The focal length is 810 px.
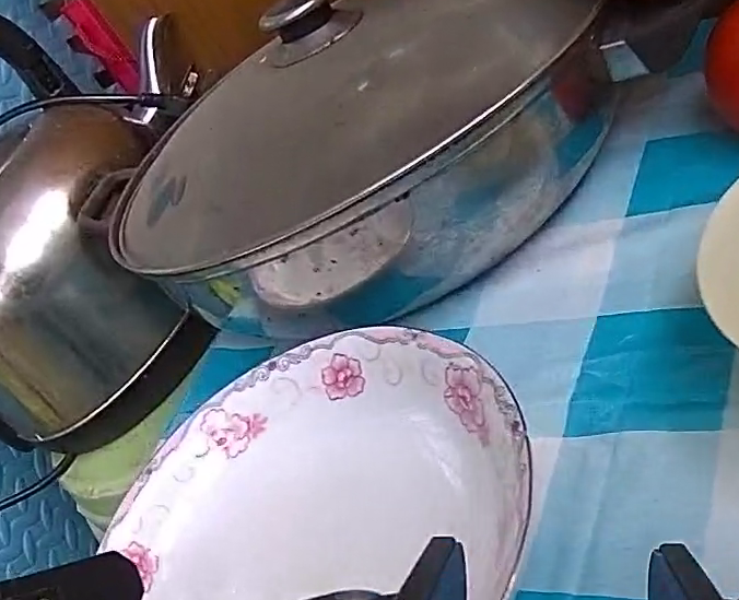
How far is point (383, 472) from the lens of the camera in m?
0.29

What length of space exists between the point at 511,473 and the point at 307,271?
118mm

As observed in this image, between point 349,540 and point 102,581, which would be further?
point 349,540

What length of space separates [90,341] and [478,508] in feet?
1.16

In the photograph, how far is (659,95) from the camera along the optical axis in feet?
1.28

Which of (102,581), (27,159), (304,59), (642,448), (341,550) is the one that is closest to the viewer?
(102,581)

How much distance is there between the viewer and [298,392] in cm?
32.5

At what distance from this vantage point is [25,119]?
55.2cm

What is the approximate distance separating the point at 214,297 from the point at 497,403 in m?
0.14

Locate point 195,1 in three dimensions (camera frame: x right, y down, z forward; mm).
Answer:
(-140, -225, 585)

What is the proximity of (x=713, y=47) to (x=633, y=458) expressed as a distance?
178 millimetres

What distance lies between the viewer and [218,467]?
32.7 centimetres

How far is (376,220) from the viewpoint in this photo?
0.962 ft

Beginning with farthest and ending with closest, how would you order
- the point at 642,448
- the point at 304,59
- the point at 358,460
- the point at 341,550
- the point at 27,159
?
the point at 27,159 → the point at 304,59 → the point at 358,460 → the point at 341,550 → the point at 642,448

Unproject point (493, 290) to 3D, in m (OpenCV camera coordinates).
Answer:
(0.053, -0.004, 0.344)

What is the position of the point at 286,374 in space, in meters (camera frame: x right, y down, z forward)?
(-0.033, 0.029, 0.326)

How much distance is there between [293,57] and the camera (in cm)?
36.9

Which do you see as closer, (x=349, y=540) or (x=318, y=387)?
(x=349, y=540)

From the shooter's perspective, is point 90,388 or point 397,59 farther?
point 90,388

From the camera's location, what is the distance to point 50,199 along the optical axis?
49.4cm

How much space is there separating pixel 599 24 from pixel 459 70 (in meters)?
0.06

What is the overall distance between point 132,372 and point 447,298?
26.6 cm

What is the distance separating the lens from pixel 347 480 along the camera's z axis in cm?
29.7
